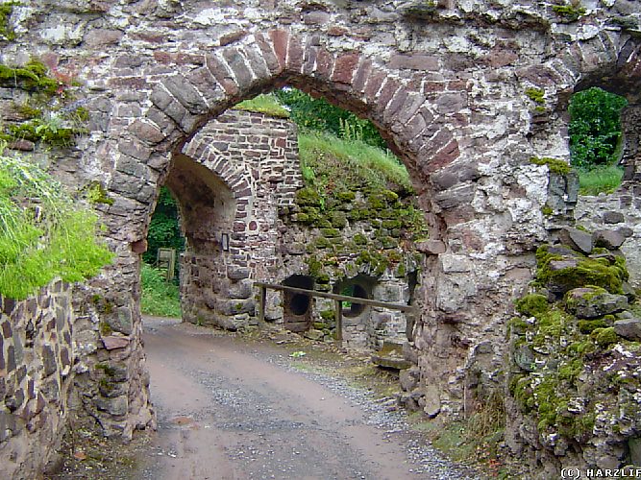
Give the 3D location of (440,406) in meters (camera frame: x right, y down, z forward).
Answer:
(1.03, 1.44, 6.47)

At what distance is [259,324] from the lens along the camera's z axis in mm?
11779

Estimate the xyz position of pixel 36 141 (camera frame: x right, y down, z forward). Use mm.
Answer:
(-2208, -767, 5816)

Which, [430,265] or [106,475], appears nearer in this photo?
[106,475]

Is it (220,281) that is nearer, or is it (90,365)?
(90,365)

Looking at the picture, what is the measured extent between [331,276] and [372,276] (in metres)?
0.82

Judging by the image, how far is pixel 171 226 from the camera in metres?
20.4

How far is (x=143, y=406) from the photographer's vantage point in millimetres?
6250

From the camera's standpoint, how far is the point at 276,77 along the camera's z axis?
20.1 ft

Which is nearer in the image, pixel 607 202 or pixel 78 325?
pixel 78 325

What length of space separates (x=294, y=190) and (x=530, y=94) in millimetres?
6288

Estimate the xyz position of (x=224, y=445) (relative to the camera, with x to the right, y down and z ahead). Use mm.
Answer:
(-768, 1646, 5980)

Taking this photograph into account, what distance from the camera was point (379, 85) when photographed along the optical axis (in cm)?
617

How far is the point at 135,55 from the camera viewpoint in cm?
592

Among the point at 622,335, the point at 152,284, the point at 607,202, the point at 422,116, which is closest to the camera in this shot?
the point at 622,335

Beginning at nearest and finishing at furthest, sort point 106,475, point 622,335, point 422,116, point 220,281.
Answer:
point 622,335, point 106,475, point 422,116, point 220,281

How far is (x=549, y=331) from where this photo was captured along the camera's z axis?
473 centimetres

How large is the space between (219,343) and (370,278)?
9.80ft

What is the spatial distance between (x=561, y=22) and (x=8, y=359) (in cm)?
504

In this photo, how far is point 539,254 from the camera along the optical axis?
20.4ft

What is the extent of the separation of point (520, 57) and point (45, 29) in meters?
3.88

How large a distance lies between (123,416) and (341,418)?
2037 millimetres

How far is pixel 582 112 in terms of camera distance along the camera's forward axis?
1409cm
